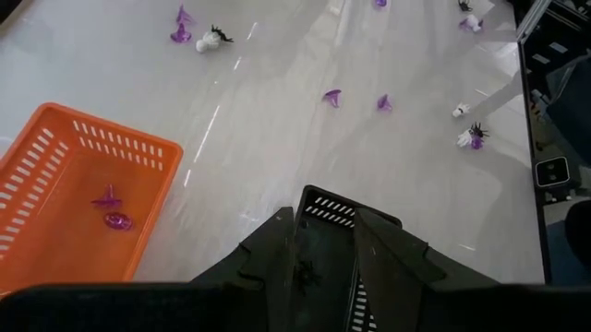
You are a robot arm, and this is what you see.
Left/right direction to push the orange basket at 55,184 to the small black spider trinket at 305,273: right.
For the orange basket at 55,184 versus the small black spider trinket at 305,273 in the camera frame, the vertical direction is up.
